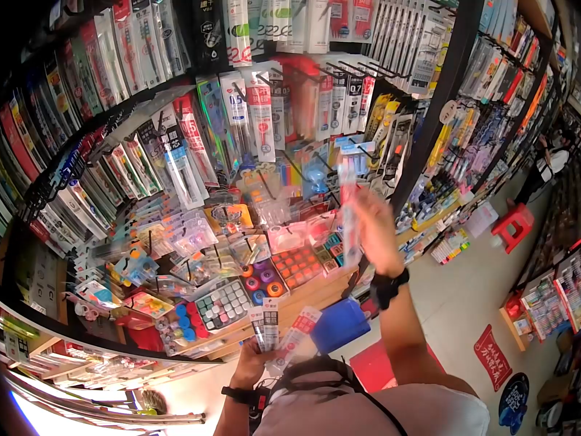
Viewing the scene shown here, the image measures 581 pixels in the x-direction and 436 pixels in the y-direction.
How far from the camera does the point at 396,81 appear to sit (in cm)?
35.2

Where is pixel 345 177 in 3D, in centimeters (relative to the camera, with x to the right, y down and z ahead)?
(8.8, -6.7, 35.2)

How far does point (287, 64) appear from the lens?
13.13 inches

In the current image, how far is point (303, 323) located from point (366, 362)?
1212 mm

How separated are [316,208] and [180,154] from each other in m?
0.369

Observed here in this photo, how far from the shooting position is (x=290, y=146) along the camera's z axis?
20.16 inches

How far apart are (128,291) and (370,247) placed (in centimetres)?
57.8

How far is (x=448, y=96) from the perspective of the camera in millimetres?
262

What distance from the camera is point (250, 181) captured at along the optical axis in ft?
1.522

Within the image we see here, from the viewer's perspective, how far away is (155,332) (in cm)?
66.0

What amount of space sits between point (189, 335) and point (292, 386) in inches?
16.54

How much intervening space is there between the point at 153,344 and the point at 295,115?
0.878 m

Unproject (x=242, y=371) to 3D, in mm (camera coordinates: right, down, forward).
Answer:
(-117, 339, 407)

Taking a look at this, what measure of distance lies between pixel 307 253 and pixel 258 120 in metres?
0.568

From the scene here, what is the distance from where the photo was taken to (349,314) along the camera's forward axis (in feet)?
3.876

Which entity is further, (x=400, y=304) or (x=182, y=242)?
(x=182, y=242)

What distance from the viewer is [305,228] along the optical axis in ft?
1.882

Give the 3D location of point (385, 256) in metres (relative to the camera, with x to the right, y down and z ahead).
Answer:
(0.163, 0.066, 0.357)

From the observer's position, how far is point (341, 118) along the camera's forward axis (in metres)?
0.461
